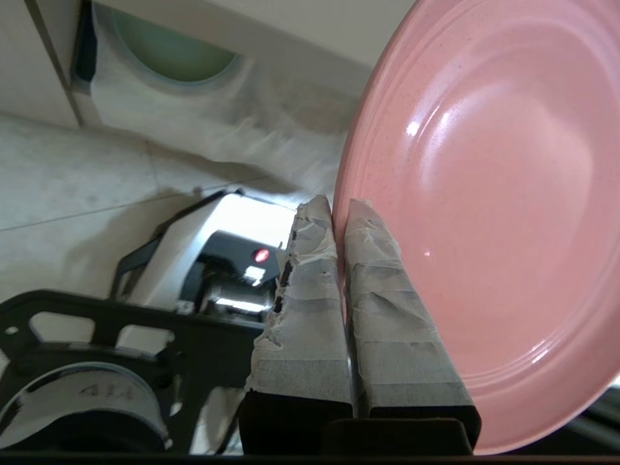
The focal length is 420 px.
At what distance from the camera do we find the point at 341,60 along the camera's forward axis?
296 mm

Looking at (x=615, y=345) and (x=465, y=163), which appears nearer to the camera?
(x=465, y=163)

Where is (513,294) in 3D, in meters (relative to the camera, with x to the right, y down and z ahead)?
(0.094, 0.029, 0.195)

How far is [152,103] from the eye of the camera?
25.43 inches

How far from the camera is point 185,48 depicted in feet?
2.086

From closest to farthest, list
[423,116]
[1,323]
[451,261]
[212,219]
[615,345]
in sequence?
[423,116] → [451,261] → [615,345] → [1,323] → [212,219]

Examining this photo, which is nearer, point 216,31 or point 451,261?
point 451,261

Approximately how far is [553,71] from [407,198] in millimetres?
81

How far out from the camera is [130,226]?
1076 millimetres

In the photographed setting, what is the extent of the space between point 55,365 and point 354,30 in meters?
0.288

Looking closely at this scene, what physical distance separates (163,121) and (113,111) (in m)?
0.075

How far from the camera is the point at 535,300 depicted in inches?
7.92

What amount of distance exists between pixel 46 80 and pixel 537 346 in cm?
65.0

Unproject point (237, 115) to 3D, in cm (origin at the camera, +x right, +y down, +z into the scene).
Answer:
(-12.2, -19.6, 70.0)

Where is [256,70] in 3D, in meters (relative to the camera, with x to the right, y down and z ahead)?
(-0.090, -0.267, 0.692)

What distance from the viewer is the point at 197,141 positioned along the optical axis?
2.511ft

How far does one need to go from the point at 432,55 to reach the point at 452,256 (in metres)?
0.081

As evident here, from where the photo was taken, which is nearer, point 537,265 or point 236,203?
point 537,265

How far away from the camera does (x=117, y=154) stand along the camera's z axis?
105.1 centimetres

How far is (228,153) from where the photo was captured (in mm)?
823

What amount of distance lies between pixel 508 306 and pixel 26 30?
0.487 m

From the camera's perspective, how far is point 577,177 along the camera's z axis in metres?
0.194

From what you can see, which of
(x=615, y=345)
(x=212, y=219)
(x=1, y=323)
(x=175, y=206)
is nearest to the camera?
(x=615, y=345)
